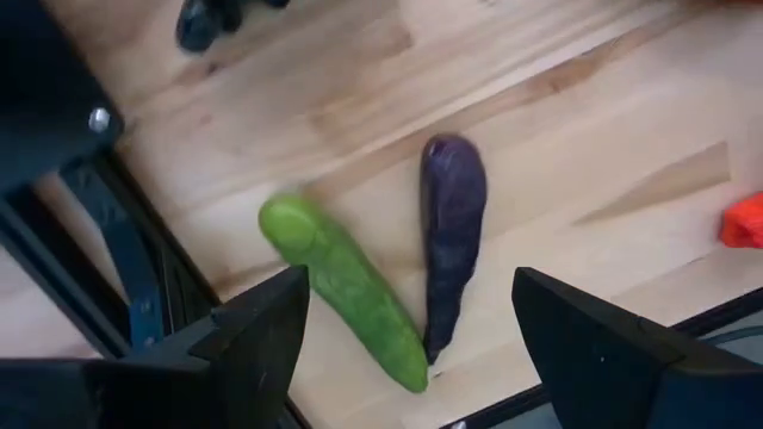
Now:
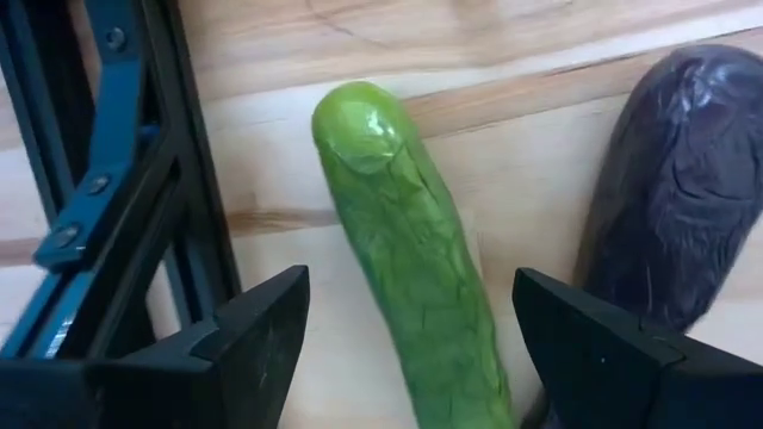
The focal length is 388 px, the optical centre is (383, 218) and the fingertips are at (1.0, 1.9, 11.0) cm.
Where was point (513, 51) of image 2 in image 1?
[355, 144]
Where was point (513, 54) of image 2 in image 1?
[356, 145]
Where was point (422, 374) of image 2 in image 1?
[363, 331]
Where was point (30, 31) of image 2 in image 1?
[12, 210]
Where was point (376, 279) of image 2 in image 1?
[326, 296]
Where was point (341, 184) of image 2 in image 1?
[291, 258]
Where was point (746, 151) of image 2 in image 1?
[469, 186]
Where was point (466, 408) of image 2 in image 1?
[390, 337]
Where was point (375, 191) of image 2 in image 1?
[311, 256]
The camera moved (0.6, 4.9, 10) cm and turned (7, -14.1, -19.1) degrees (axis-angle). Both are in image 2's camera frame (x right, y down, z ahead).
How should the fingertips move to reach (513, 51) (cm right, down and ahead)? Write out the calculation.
Same point in image 1: (355, 144)
Lens distortion: small
Corrected for the turn = (355, 144) rotated by (-7, 14.1, 19.1) degrees = (467, 202)
Disparity in y = 202 - 51 = 151 px
Pixels from centre = 202 - 218 = -16 px
Depth = (focal length · move down - pixels from centre · move ahead) / disparity = (388 · 4.9 - (-16) · 10) / 151 = (1901.2 - (-160)) / 151 = 2061.2 / 151 = 13.7 cm
Right of the camera = (x - centre x) · depth / focal length = (513 - 383) · 13.7 / 388 = 4.6 cm
Down from the camera = (y - centre y) · depth / focal length = (51 - 218) · 13.7 / 388 = -5.9 cm
From the fingertips = (right, down, depth) - fingertips = (4.6, -5.9, 13.7) - (1.0, 1.9, 11.0) = (3.6, -7.8, 2.7) cm
Between the fingers? no
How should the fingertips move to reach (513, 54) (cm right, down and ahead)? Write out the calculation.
Same point in image 1: (356, 145)
Lens distortion: small
Corrected for the turn = (356, 145) rotated by (-7, 14.1, 19.1) degrees = (468, 203)
Disparity in y = 203 - 54 = 149 px
Pixels from centre = 203 - 218 = -15 px
Depth = (focal length · move down - pixels from centre · move ahead) / disparity = (388 · 4.9 - (-15) · 10) / 149 = (1901.2 - (-150)) / 149 = 2051.2 / 149 = 13.8 cm
Right of the camera = (x - centre x) · depth / focal length = (513 - 383) · 13.8 / 388 = 4.6 cm
Down from the camera = (y - centre y) · depth / focal length = (54 - 218) · 13.8 / 388 = -5.8 cm
From the fingertips = (right, down, depth) - fingertips = (4.6, -5.8, 13.8) - (1.0, 1.9, 11.0) = (3.6, -7.7, 2.8) cm
Between the fingers? no
